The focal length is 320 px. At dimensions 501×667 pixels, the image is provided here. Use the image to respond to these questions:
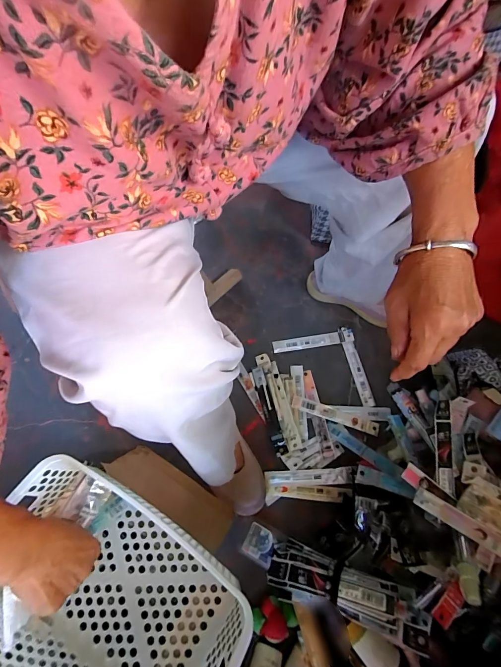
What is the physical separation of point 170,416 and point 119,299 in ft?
0.28

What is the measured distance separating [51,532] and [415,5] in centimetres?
51.8

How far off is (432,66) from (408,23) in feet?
0.20

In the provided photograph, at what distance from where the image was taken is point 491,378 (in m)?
0.56

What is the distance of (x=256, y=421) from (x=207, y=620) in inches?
11.94

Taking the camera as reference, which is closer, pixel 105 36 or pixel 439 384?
pixel 105 36

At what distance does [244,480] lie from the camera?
21.56 inches

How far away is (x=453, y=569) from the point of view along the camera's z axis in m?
0.47

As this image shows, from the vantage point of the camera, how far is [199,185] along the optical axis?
25.7 centimetres

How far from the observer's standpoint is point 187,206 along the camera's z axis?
247 millimetres

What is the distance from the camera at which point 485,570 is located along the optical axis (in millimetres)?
468

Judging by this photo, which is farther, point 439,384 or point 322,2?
point 439,384

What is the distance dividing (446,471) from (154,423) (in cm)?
48.3

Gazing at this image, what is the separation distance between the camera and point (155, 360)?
0.635 feet

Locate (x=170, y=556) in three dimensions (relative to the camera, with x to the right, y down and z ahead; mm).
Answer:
(-105, 295, 427)

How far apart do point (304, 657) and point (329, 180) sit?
678mm

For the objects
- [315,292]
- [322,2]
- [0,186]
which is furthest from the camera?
[315,292]

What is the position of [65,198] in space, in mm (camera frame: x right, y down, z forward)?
(-99, -72, 172)

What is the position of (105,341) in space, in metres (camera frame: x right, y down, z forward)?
(-0.083, 0.005, 0.185)

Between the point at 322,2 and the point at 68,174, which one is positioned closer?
the point at 68,174

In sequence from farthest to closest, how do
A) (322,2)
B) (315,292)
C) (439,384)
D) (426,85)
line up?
(315,292) > (439,384) > (426,85) > (322,2)

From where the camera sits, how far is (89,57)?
0.407 feet

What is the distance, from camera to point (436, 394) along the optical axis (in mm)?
574
